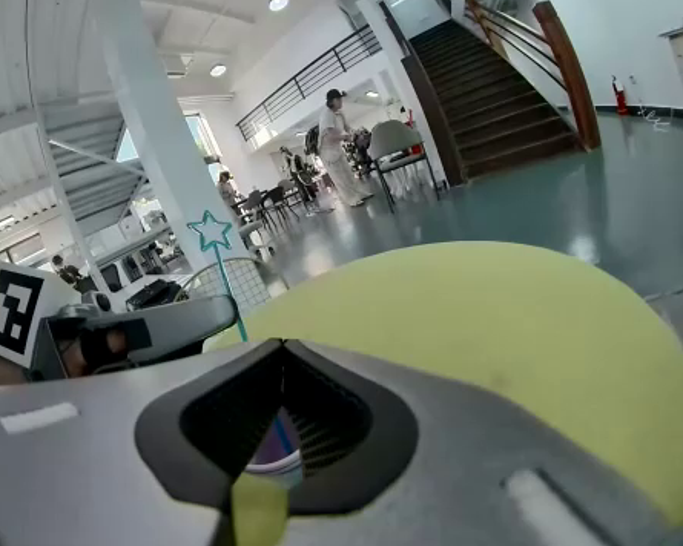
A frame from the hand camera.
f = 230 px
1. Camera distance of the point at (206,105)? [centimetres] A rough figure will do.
Around 489 centimetres.
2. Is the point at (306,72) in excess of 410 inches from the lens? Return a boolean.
False
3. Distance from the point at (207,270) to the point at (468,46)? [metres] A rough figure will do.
Around 4.76 metres.
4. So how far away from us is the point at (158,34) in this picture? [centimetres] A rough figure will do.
Around 248 centimetres.
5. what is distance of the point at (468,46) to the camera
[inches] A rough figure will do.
Around 100 inches.
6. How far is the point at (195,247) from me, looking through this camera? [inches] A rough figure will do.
Around 36 inches.
